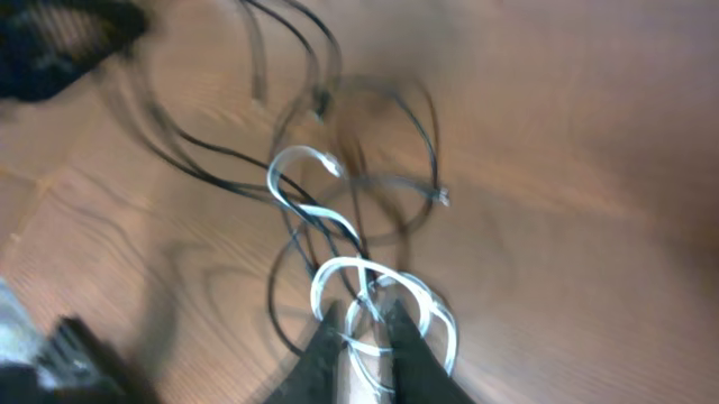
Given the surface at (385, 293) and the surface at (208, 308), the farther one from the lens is the surface at (208, 308).
